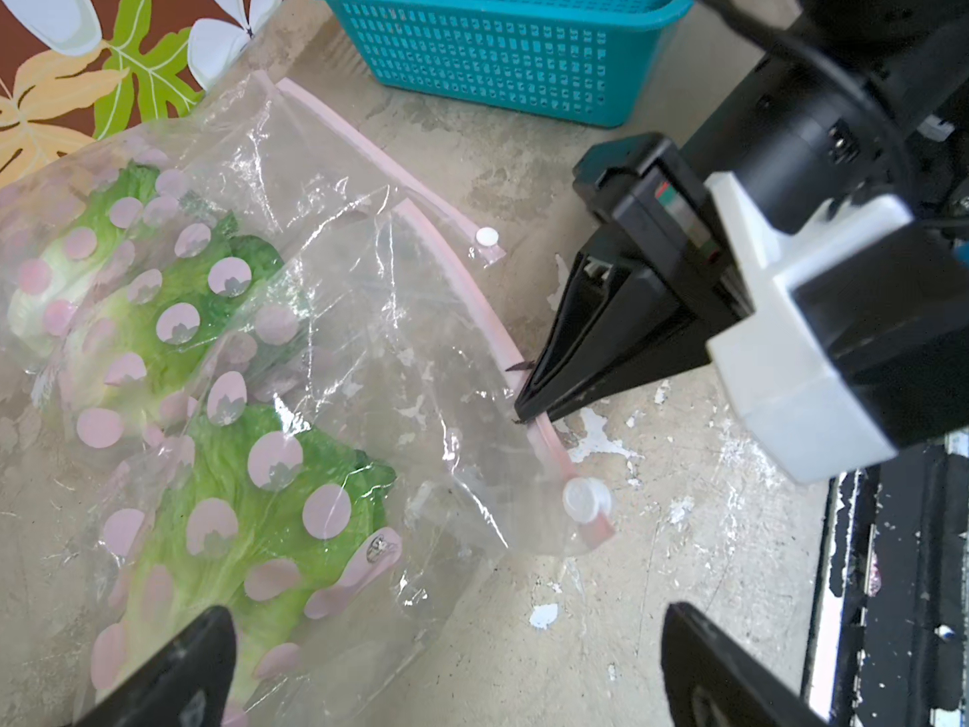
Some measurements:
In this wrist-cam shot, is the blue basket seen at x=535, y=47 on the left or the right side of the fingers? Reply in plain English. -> Easy: right.
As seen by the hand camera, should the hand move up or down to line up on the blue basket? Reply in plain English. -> Should be up.
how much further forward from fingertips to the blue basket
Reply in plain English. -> 36.9 cm forward.
